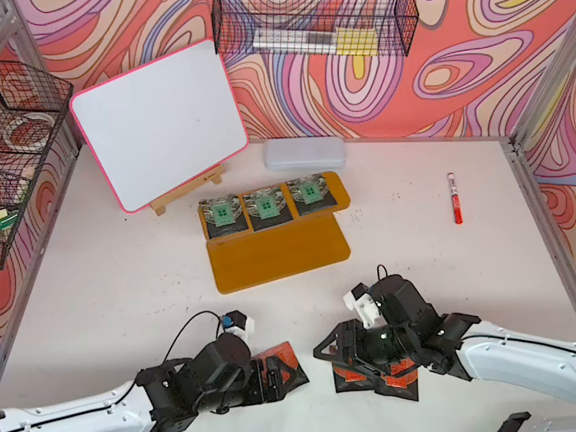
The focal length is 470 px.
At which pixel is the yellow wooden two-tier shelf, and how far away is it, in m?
(252, 250), 1.016 m
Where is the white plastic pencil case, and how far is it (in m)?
(281, 153), 1.201 m
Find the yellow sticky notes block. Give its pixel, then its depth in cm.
(354, 37), 92.2 cm
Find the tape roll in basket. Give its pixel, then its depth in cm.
(22, 132), 88.9 cm
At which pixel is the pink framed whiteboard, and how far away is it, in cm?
(188, 120), 104.5 cm
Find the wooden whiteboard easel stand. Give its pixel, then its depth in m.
(158, 206), 1.037 m
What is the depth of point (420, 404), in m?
0.827
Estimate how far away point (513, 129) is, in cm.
124.6
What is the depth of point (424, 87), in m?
1.146
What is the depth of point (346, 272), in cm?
98.6
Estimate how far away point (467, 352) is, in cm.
59.5
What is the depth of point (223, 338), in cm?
66.2
